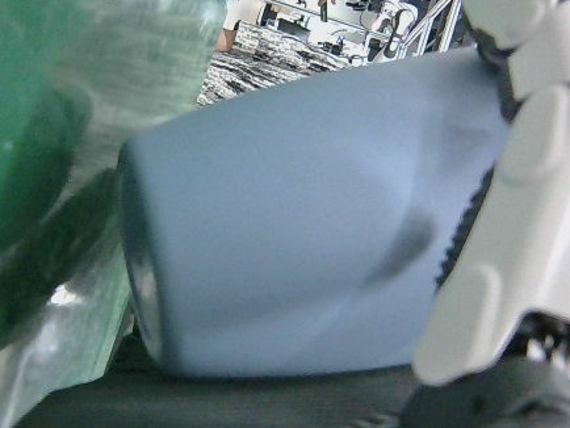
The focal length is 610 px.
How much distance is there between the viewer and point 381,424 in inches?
4.34

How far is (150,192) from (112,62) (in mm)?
38

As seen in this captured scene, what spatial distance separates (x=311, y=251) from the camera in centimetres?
15.3

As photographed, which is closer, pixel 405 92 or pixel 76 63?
pixel 76 63

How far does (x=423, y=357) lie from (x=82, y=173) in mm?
111

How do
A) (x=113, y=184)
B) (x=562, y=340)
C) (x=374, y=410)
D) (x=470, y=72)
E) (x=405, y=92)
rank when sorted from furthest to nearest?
(x=113, y=184)
(x=405, y=92)
(x=470, y=72)
(x=374, y=410)
(x=562, y=340)

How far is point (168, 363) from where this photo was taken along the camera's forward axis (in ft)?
0.498

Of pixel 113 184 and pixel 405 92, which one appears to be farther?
pixel 113 184

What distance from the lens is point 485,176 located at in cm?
10.9

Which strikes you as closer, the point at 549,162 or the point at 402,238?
the point at 549,162

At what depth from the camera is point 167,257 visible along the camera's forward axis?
151mm

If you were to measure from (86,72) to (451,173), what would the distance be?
0.091 m

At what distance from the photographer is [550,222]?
0.096 metres

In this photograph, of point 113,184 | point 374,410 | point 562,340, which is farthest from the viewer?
point 113,184

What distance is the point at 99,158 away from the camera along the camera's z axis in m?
0.180

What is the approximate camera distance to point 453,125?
14.7 cm

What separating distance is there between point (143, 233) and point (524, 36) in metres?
0.098

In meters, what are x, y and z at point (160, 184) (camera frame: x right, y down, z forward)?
(-0.032, -0.008, 0.155)

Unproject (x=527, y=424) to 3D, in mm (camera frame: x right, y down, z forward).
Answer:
(33, 29, 87)

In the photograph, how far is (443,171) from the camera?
150mm

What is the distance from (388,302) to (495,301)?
0.199 ft

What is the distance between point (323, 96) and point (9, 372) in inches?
4.55

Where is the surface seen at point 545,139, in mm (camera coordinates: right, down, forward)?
(42, -12, 102)
